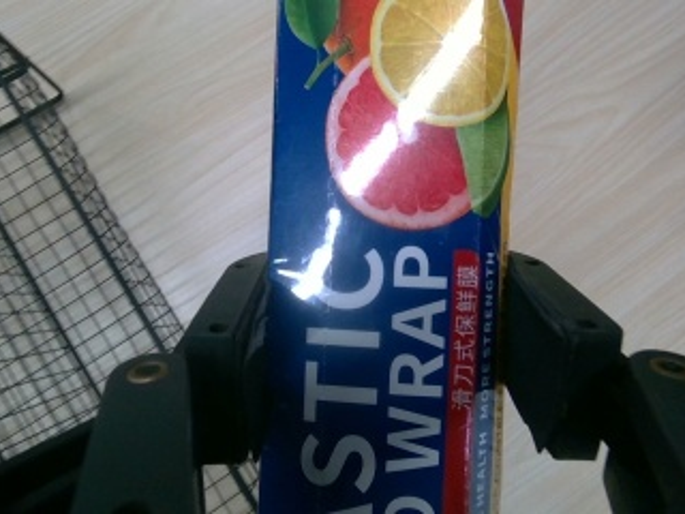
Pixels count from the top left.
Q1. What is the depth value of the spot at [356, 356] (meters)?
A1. 0.084m

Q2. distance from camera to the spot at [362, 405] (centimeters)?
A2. 8.3cm

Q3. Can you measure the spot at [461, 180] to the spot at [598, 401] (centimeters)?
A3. 4.2cm

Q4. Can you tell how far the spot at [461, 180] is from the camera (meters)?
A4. 0.084m

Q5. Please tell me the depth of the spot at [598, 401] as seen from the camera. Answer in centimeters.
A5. 7.3cm

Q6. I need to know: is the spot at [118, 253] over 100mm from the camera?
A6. Yes

